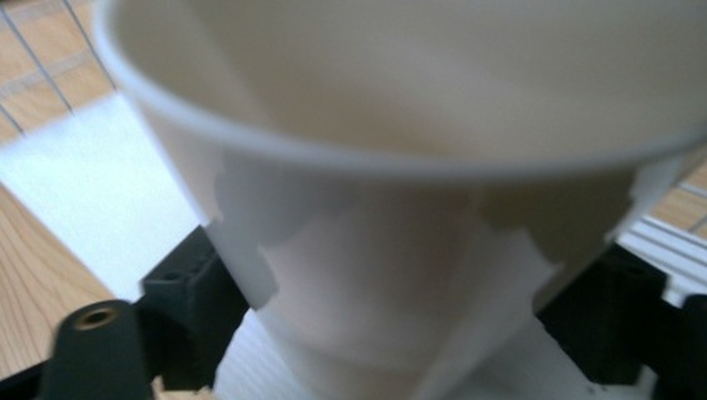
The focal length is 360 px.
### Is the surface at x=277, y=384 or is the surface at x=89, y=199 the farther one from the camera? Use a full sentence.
Of the surface at x=277, y=384 and the surface at x=89, y=199, the more remote from the camera is the surface at x=89, y=199.

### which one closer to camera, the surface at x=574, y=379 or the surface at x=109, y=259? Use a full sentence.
Looking at the surface at x=574, y=379 and the surface at x=109, y=259, what sits nearer the lens is the surface at x=574, y=379.

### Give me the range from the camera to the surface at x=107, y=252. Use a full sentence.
The camera is separated from the surface at x=107, y=252 by 0.136 m.

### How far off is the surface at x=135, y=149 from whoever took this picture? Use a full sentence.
As far as I can tell, the surface at x=135, y=149 is 0.173 m from the camera.

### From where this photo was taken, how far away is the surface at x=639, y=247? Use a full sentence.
Looking through the camera, the surface at x=639, y=247 is about 0.147 m away.

